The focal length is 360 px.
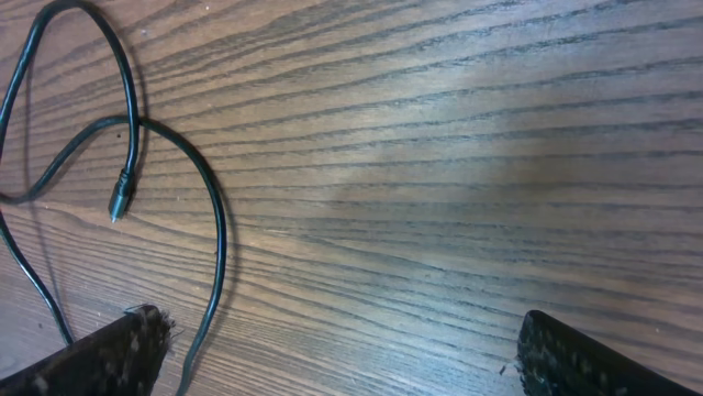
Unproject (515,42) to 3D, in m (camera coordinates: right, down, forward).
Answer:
(0.059, -0.055, 0.126)

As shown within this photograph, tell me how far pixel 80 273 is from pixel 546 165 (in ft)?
1.029

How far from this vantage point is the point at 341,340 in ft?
0.610

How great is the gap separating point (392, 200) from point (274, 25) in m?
0.095

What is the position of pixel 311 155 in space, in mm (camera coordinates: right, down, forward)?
(-17, -19, 168)

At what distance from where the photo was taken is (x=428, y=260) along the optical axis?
0.515ft

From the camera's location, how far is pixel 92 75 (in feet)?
0.695

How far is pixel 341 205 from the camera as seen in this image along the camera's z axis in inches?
6.60

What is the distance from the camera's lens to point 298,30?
0.511ft

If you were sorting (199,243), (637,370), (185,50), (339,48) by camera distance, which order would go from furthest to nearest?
1. (199,243)
2. (185,50)
3. (339,48)
4. (637,370)

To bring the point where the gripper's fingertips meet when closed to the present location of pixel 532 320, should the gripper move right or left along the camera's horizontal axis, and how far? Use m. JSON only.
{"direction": "right", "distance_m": 0.046}

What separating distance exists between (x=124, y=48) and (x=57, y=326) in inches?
9.78

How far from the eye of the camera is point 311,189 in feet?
0.564

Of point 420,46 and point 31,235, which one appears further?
point 31,235

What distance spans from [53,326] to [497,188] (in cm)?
36.7

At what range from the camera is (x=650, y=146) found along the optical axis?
0.386 ft

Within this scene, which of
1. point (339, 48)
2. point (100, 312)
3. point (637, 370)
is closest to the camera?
point (637, 370)

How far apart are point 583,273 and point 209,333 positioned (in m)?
0.208

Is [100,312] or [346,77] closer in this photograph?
[346,77]

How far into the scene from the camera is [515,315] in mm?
148

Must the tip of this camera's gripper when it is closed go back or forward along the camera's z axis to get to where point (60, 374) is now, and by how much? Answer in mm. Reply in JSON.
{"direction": "back", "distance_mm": 33}

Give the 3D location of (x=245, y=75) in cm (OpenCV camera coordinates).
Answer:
(-4.9, -5.8, 17.1)

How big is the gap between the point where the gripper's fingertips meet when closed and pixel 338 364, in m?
0.111

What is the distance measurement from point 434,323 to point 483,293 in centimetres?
2.8

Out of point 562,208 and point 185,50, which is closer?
point 562,208

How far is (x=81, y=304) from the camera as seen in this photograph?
0.905 ft

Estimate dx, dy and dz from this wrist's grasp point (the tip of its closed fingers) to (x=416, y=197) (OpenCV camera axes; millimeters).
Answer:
(30, -34, 58)
